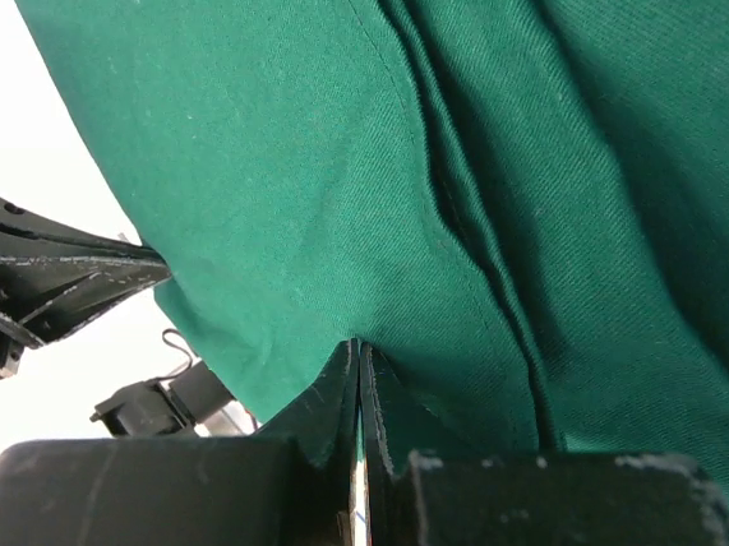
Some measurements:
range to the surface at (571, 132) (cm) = 8.4
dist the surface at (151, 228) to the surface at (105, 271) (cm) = 3.6
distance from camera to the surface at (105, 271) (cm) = 26.5
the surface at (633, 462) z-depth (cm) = 3.2
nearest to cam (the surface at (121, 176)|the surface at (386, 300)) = surface at (386, 300)
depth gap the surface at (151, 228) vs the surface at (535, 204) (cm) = 16.2
